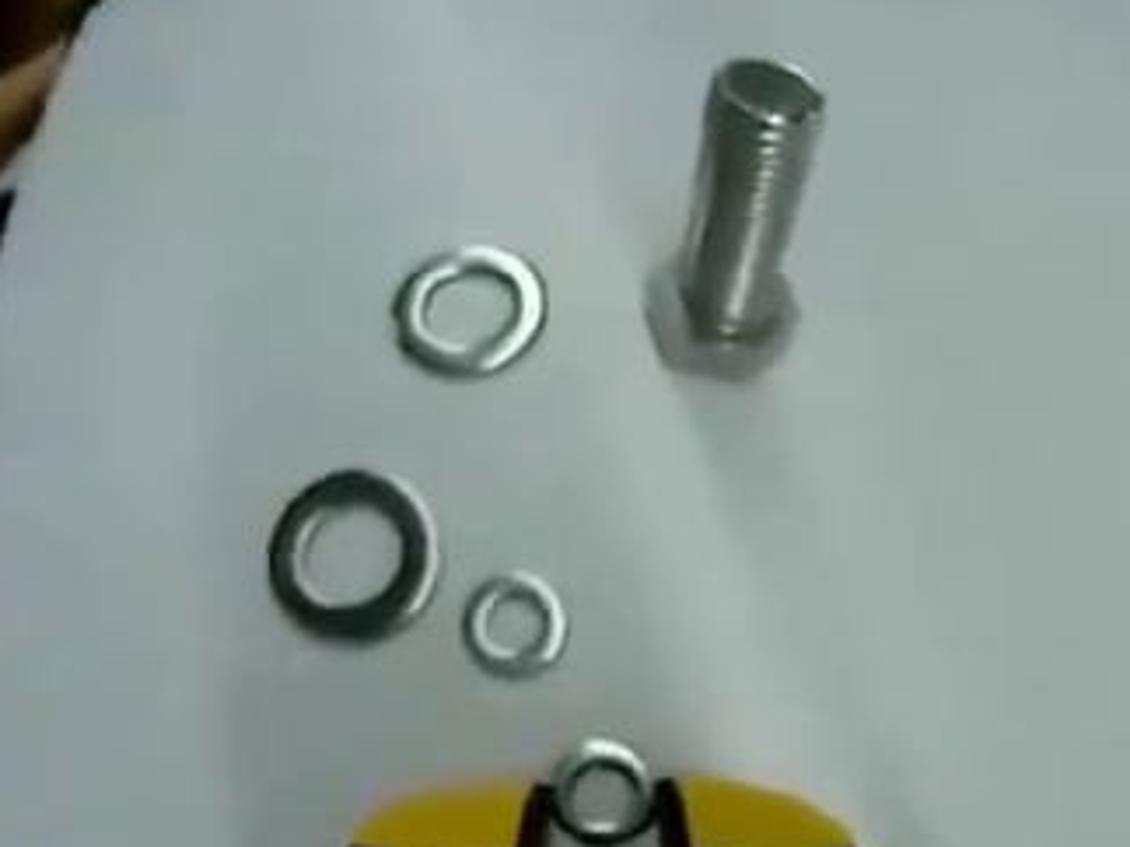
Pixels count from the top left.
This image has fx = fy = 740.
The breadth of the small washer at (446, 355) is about three centimetres.
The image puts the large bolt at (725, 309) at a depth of fourteen centimetres.
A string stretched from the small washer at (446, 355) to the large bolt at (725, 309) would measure six centimetres.
